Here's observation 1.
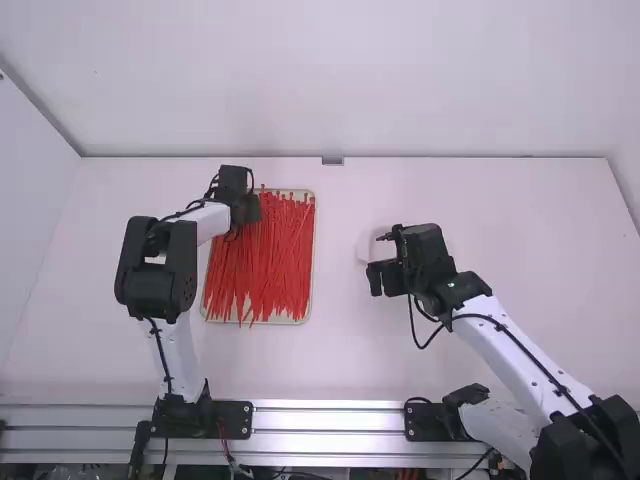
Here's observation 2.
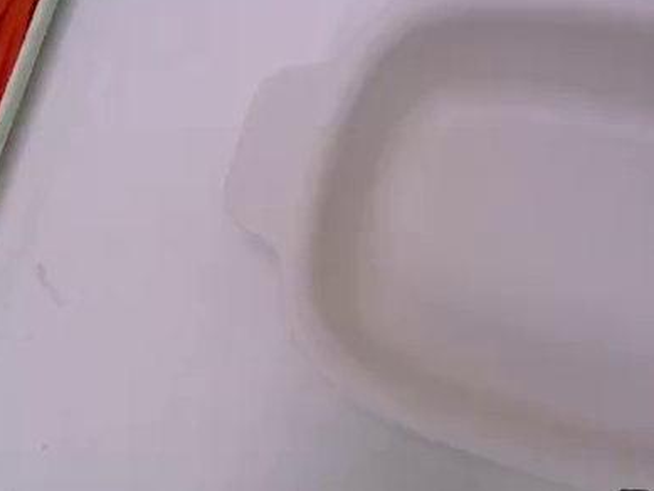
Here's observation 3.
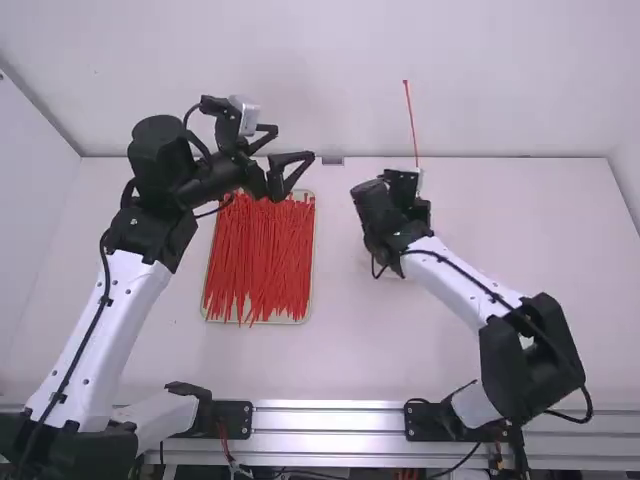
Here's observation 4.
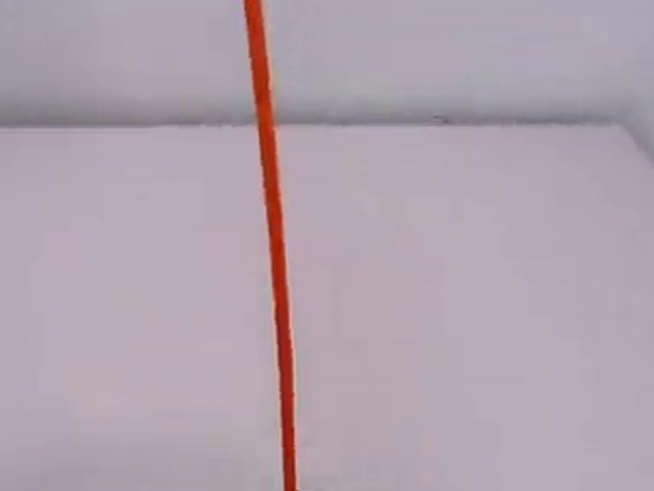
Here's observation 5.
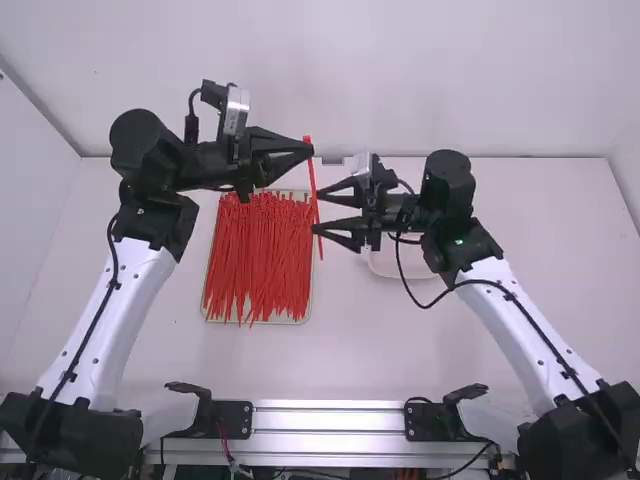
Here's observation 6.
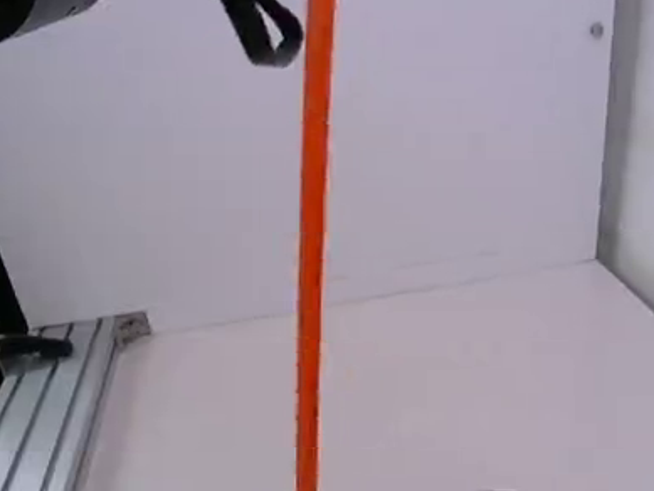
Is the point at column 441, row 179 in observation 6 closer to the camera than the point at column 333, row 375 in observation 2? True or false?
false
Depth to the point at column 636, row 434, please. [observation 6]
~624 mm
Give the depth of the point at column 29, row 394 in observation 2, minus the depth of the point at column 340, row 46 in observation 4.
-234 mm
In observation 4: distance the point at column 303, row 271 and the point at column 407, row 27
~205 mm
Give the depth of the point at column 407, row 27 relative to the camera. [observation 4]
~490 mm
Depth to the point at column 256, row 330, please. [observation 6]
~859 mm
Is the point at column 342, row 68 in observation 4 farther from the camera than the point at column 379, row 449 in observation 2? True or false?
true
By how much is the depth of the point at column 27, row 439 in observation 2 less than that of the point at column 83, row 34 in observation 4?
141 mm
